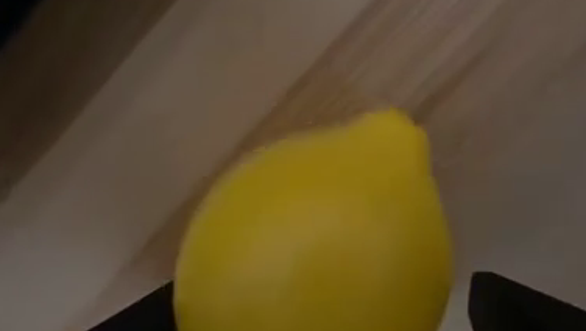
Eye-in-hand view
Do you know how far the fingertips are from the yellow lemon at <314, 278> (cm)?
Something like 3.4 cm.

